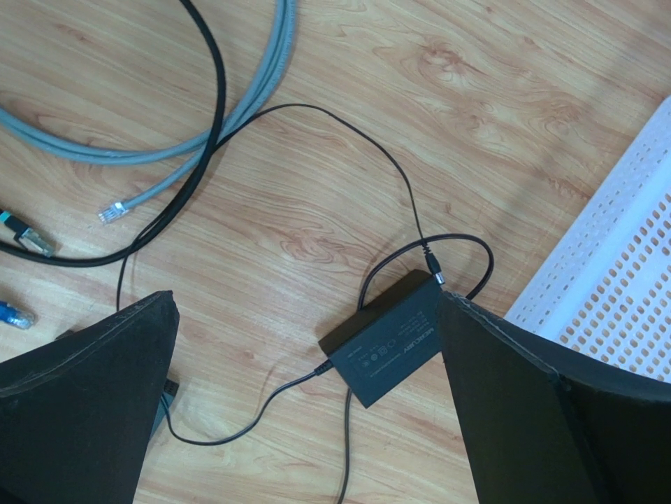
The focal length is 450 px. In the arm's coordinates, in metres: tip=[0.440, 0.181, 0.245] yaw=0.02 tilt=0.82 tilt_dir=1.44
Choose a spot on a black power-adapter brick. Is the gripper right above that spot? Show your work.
Black power-adapter brick: at (383, 341)
Where the gripper would land: (264, 252)
Gap right in the image ≈ 0.089 m
Gap up in the image ≈ -0.068 m
Image right, in the arm's axes = (cos(yaw), sin(yaw)) = (cos(0.02), sin(0.02)) = (1.000, 0.020)
Image up, in the arm's axes = (-sin(yaw), cos(yaw)) = (-0.020, 1.000)
Move = gap right × image right + gap up × image up = 0.089 × (1.000, 0.020) + (-0.068) × (-0.020, 1.000) = (0.090, -0.066) m
New position = tip + move = (0.440, 0.181) + (0.090, -0.066) = (0.530, 0.115) m
Distance to move = √(0.090² + (-0.066)²) = 0.112 m
Lined up (within 0.02 m)? 0.112 ≥ 0.02, so no
